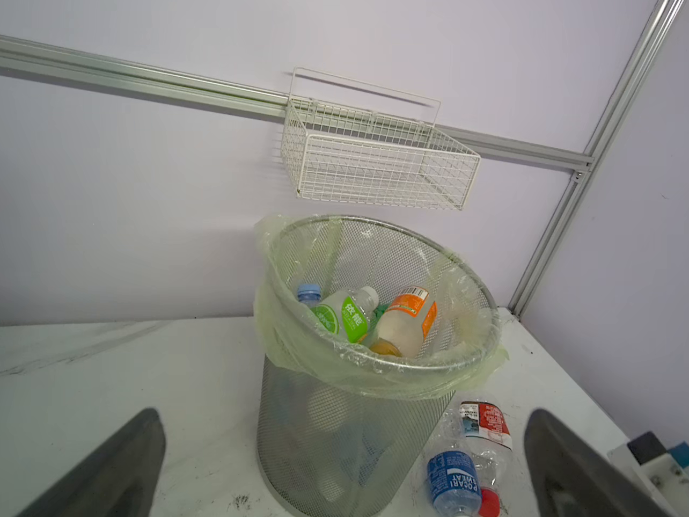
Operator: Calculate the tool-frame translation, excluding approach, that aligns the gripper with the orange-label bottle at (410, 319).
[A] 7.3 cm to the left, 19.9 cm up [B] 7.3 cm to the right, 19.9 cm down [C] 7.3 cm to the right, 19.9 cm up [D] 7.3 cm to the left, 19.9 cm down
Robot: [B]
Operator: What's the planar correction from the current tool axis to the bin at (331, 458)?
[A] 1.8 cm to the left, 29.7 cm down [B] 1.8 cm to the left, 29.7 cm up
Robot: [A]
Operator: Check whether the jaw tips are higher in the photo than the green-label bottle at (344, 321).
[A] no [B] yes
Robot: [A]
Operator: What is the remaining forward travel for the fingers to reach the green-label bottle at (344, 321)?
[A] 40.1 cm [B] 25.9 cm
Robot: [B]
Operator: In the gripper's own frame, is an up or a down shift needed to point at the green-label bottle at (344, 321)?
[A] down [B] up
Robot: [A]
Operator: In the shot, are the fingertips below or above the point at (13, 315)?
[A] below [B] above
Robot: [A]
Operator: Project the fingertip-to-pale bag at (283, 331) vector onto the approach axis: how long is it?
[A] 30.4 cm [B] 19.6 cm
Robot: [B]
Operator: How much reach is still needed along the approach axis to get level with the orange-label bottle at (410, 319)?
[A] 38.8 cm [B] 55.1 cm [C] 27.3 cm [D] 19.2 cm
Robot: [C]
